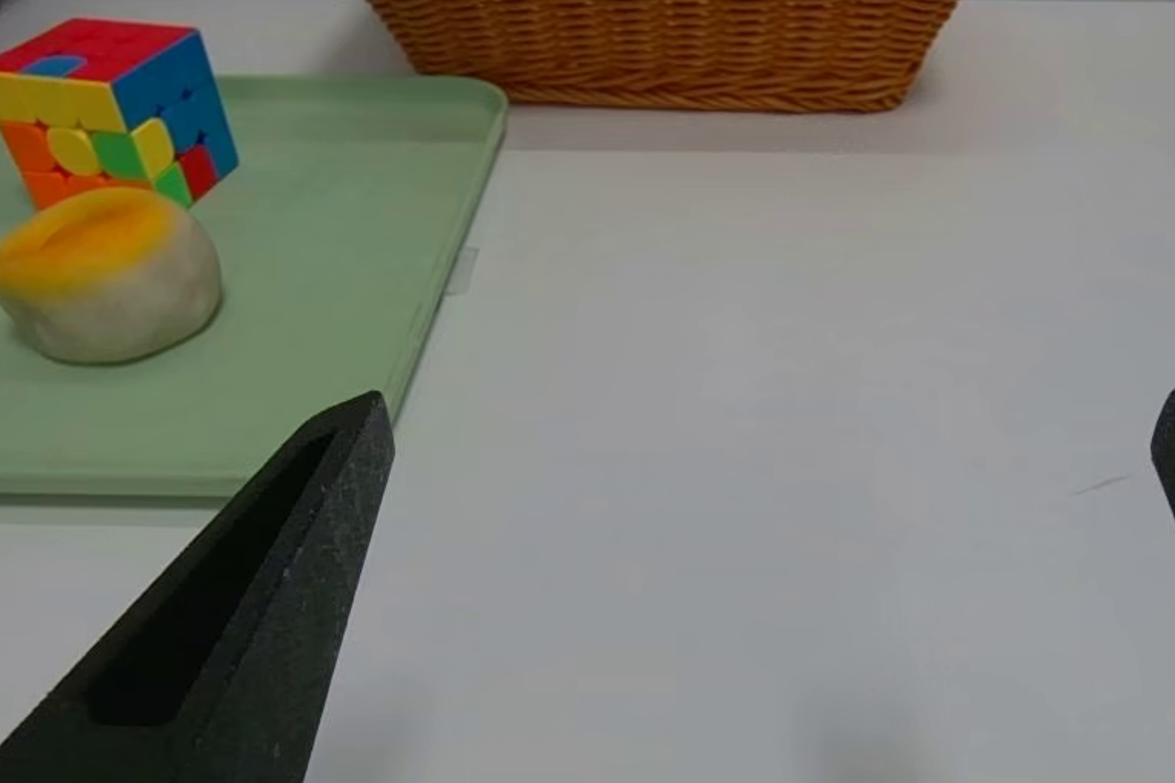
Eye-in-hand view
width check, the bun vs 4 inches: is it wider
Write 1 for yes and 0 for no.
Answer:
0
